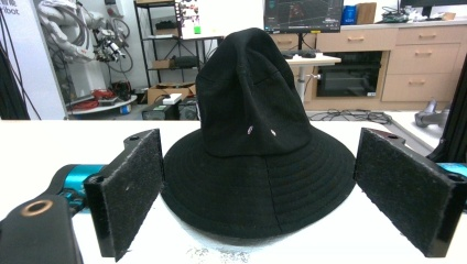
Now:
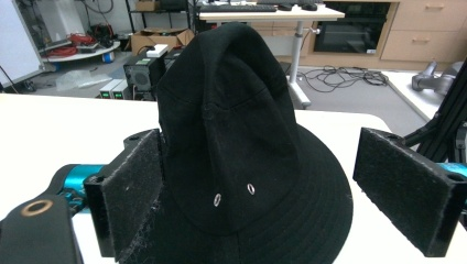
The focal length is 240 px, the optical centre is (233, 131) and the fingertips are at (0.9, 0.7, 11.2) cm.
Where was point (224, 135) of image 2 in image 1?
[253, 96]
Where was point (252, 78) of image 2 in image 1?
[268, 64]
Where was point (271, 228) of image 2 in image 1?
[291, 165]
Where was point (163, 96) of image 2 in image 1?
[200, 83]
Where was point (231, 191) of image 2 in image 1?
[260, 125]
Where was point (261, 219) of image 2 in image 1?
[283, 156]
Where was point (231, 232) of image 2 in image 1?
[261, 154]
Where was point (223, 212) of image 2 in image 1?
[255, 136]
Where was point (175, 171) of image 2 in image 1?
[212, 135]
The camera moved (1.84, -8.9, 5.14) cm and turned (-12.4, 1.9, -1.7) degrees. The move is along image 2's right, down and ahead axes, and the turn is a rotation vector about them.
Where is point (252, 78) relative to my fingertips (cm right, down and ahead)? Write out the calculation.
Match in image 1: (268, 64)
Lens distortion: small
With the camera's turn undone = (268, 64) rotated by (12.4, -1.9, 1.7) degrees = (266, 5)
Parallax in y = 5 - 78 = -73 px
Pixels from centre = 5 - 131 = -126 px
Depth = (focal length · move down - pixels from centre · move ahead) / parallax = (240 · (-8.9) - (-126) · 5.14) / (-73) = (-2136 - (-647.64)) / (-73) = -1488.36 / (-73) = 20.4 cm
Right of the camera = (x - centre x) · depth / focal length = (252 - 233) · 20.4 / 240 = 1.6 cm
Down from the camera = (y - centre y) · depth / focal length = (78 - 131) · 20.4 / 240 = -4.5 cm
From the fingertips = (right, down, depth) - fingertips = (1.6, -4.5, 20.4) - (0.9, 0.7, 11.2) = (0.7, -5.2, 9.2) cm
Between the fingers? no
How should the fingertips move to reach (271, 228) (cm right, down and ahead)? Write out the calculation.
Match in image 1: (291, 165)
Lens distortion: small
With the camera's turn undone = (291, 165) rotated by (12.4, -1.9, 1.7) degrees = (282, 114)
Parallax in y = 114 - 228 = -114 px
Pixels from centre = 114 - 131 = -17 px
Depth = (focal length · move down - pixels from centre · move ahead) / parallax = (240 · (-8.9) - (-17) · 5.14) / (-114) = (-2136 - (-87.38)) / (-114) = -2048.62 / (-114) = 18.0 cm
Right of the camera = (x - centre x) · depth / focal length = (271 - 233) · 18.0 / 240 = 2.9 cm
Down from the camera = (y - centre y) · depth / focal length = (228 - 131) · 18.0 / 240 = 7.3 cm
From the fingertips = (right, down, depth) - fingertips = (2.9, 7.3, 18.0) - (0.9, 0.7, 11.2) = (2.0, 6.6, 6.8) cm
Between the fingers? no
